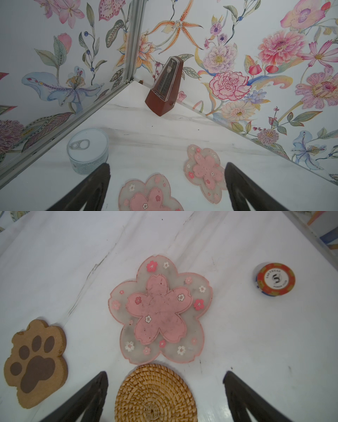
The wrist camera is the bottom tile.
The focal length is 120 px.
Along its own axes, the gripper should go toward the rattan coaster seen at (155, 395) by 1.0 cm left and 7.3 cm down.
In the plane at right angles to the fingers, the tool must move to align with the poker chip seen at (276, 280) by 14.1 cm right and 5.3 cm up.
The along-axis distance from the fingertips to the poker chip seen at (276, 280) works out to 8.5 cm.
